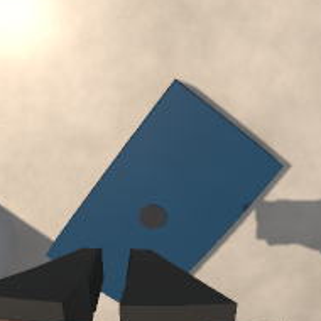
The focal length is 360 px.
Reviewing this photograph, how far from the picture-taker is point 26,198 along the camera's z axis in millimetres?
309

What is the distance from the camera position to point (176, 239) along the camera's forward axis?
0.285 meters

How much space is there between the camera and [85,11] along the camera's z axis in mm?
264

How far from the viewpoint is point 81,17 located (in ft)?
0.871

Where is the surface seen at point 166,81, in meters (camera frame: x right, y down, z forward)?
(0.005, -0.061, 0.279)

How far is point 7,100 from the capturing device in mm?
285

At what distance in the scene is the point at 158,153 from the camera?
0.872ft

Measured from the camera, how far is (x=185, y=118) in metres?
0.258

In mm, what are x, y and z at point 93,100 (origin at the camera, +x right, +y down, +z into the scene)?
(-53, -48, 284)

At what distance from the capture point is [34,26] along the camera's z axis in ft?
0.878

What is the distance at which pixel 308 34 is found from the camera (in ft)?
0.869
